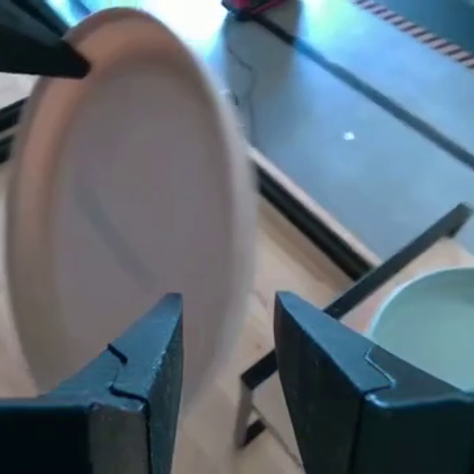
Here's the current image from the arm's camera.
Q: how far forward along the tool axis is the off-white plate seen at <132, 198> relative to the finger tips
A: 9.2 cm.
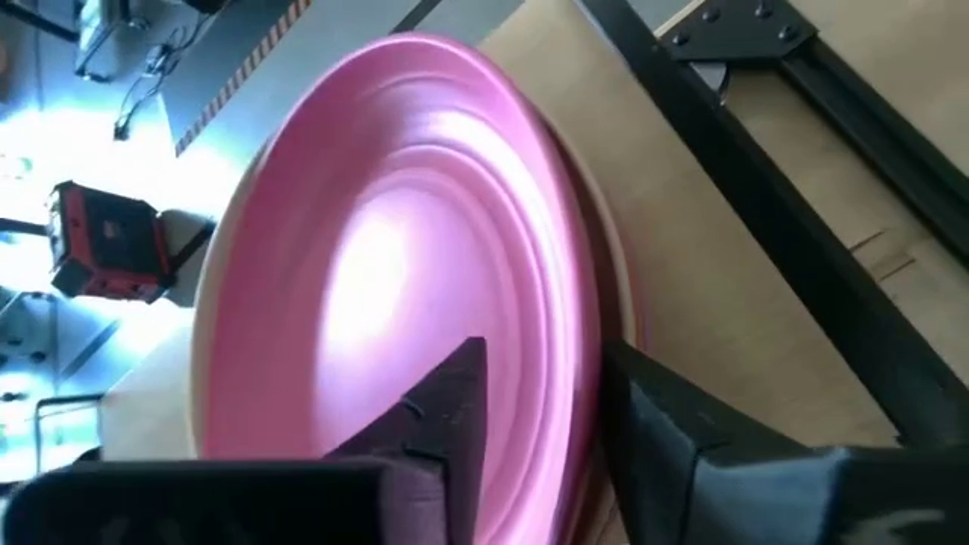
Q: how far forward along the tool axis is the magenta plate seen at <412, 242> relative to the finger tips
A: 7.6 cm.
